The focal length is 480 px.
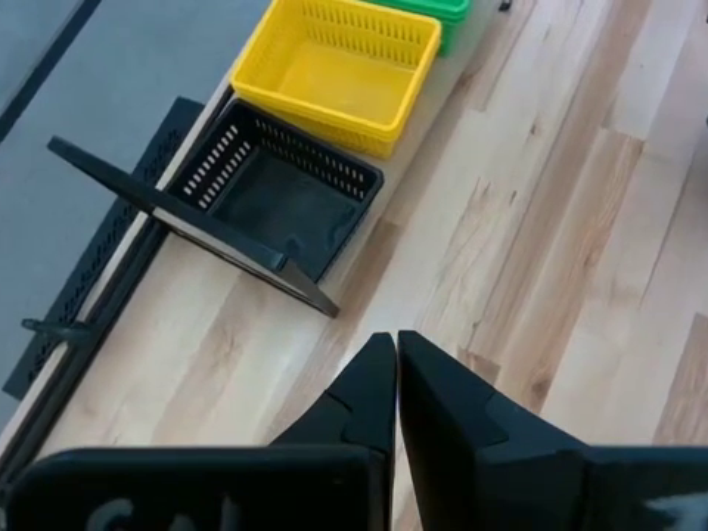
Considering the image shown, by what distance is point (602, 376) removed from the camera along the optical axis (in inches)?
16.30

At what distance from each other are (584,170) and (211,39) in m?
1.576

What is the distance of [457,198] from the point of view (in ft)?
1.569

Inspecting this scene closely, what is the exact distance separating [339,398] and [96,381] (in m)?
0.479

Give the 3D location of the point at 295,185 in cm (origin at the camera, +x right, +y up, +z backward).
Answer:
(-5.6, 7.6, -45.5)

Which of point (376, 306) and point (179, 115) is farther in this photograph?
point (179, 115)

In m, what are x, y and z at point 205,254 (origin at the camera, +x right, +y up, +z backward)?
(-0.154, 0.011, -0.492)

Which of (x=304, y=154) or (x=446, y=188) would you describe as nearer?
(x=304, y=154)

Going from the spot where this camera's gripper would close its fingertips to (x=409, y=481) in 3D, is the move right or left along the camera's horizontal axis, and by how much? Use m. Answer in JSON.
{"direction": "right", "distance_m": 0.039}

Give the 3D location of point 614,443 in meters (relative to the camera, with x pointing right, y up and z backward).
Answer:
(0.218, -0.149, -0.398)

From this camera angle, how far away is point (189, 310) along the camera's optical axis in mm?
477

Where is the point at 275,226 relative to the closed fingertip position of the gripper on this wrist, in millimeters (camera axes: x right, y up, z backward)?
(-83, 57, -337)

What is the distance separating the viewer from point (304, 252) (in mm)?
437

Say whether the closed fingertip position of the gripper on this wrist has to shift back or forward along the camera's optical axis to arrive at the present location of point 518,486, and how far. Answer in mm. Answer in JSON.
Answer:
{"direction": "back", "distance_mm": 63}

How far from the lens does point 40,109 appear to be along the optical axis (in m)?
1.679

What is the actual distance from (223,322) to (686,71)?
53.5cm

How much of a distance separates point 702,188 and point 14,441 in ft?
2.294

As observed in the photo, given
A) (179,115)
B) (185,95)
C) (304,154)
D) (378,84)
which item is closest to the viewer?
(304,154)

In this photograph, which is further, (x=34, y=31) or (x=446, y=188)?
(x=34, y=31)

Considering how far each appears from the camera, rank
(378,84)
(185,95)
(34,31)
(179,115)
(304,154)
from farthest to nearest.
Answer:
(34,31)
(185,95)
(179,115)
(378,84)
(304,154)

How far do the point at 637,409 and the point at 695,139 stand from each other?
270 mm

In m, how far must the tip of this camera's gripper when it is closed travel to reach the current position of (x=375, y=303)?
0.349

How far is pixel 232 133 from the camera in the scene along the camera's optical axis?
43.6 centimetres

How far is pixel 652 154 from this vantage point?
1.535ft

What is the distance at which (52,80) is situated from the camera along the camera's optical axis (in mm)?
1714

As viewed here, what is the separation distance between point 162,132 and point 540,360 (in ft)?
2.465

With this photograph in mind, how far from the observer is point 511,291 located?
17.52 inches
